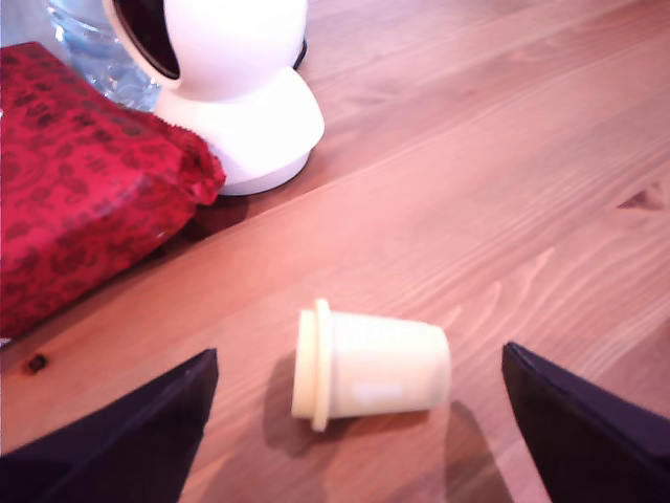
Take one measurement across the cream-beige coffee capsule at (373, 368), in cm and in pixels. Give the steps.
Real size ≈ 4.6 cm
Opposite edges: (294, 363), (450, 373)
Size in the image = √((450 − 294)² + (373 − 363)²) = 156 px
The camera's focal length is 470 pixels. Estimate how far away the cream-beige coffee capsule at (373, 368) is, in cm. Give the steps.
Distance from the camera = focal length × real size / size in the image = 470 × 4.6 / 156 = 13.9 cm
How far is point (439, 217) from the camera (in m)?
0.21
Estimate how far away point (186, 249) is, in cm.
20.4
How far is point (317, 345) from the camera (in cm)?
12.6
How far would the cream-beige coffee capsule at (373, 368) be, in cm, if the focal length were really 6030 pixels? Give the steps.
Distance from the camera = focal length × real size / size in the image = 6030 × 4.6 / 156 = 177.8 cm
